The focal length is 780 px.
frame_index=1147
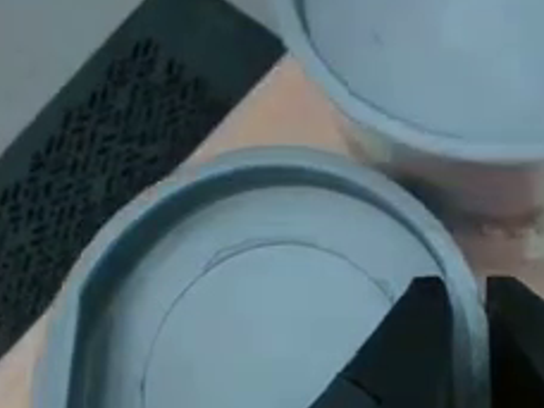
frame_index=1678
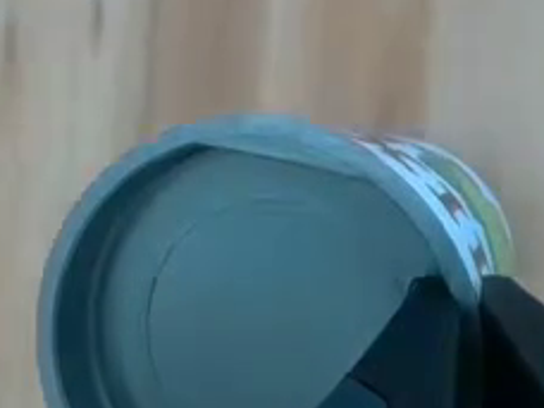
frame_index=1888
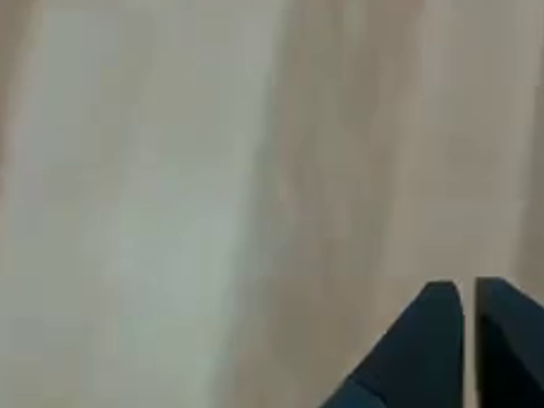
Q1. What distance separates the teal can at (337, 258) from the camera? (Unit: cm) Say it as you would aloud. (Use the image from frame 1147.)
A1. eleven centimetres

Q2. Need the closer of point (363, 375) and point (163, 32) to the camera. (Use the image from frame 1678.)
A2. point (363, 375)

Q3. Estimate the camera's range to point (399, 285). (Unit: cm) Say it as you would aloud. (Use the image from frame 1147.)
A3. ten centimetres

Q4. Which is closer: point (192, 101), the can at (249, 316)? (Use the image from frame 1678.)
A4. the can at (249, 316)

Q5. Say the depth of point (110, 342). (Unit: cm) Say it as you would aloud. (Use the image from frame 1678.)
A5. thirteen centimetres

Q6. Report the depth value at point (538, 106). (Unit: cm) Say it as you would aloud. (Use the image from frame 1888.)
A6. twenty-six centimetres

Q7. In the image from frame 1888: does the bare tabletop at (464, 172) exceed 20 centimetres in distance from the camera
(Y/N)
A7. Y

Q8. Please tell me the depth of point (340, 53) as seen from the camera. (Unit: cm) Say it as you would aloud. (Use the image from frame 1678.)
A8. twenty centimetres

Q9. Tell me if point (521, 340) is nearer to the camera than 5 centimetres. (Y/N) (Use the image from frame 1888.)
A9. N

